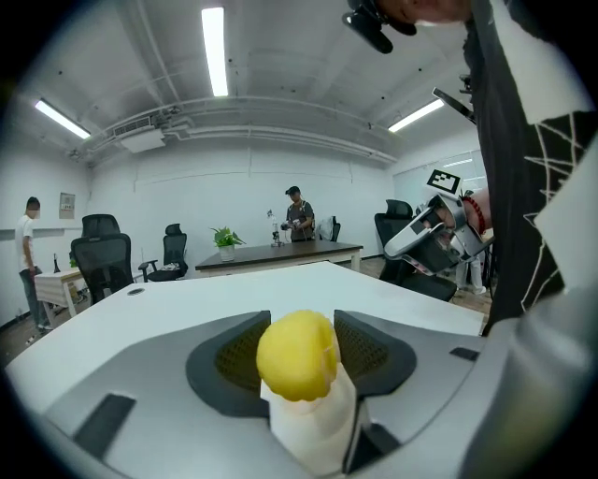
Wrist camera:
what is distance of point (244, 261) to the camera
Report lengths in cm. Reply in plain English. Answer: The distance between the lens and point (244, 261) is 81.1 centimeters.
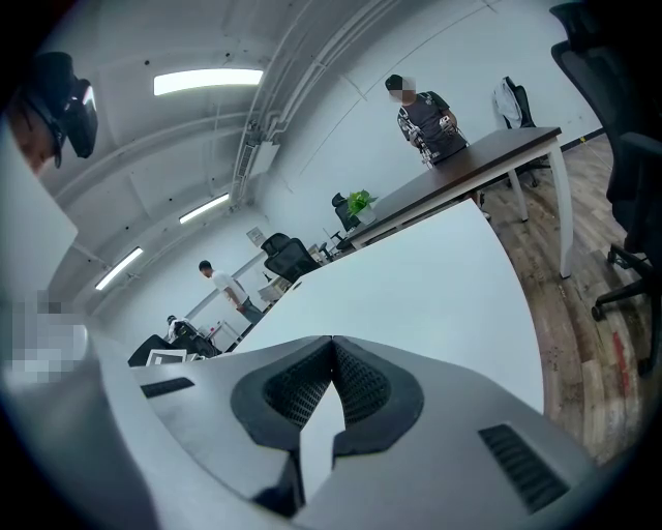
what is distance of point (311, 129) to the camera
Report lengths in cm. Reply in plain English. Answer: The distance between the lens and point (311, 129) is 238.7 centimeters.
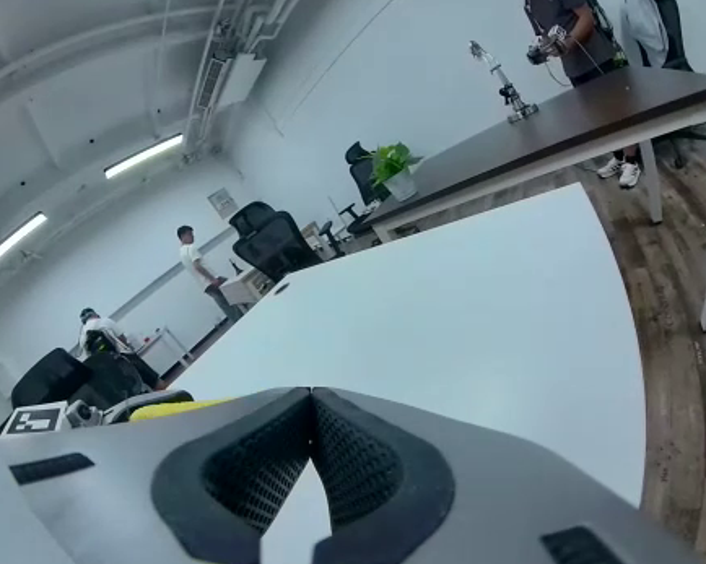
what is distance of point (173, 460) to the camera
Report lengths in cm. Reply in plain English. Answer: The distance between the lens and point (173, 460) is 5.9 centimeters.
